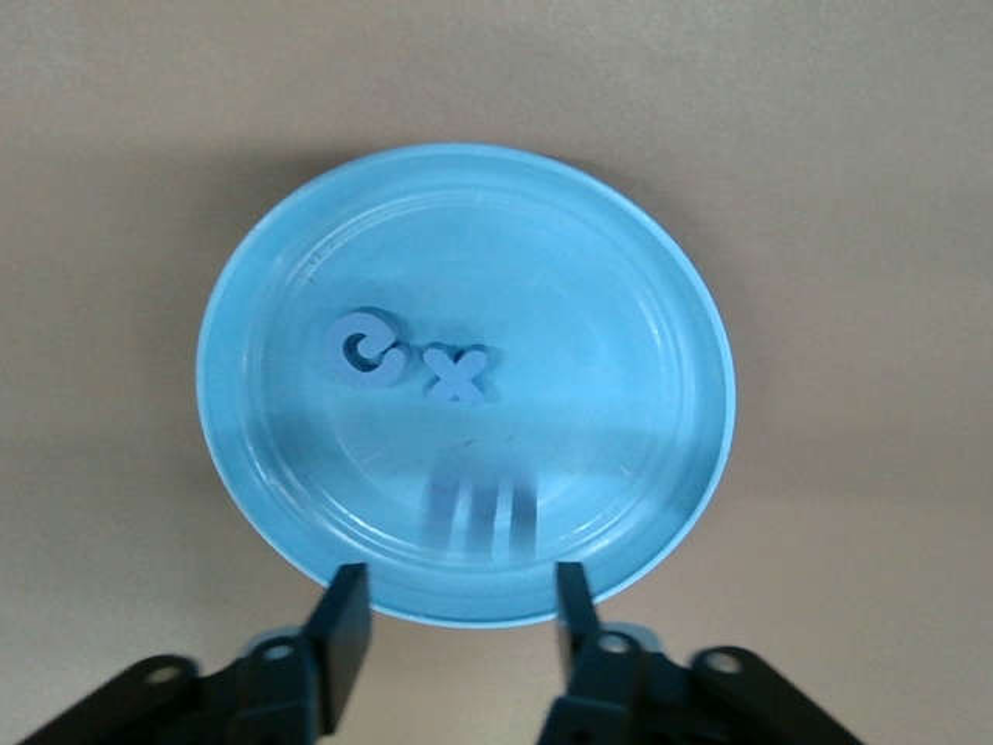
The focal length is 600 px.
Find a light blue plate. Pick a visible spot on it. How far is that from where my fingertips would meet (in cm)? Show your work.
Where the fingertips would meet: pixel (460, 593), depth ≈ 16.4 cm
Light blue plate: pixel (498, 252), depth ≈ 21.5 cm
Ahead = object depth - fingertip depth = 21.5 - 16.4 = 5.1 cm
Right of the fingertips ≈ 1.0 cm
Down from the fingertips ≈ -10.4 cm
Straight-line distance = √(ahead² + right² + down²) = √(5.1² + 1.0² + (-10.4)²) = 11.6 cm
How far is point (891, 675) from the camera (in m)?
0.293
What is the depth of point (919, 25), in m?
0.186
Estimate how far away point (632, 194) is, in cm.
21.0
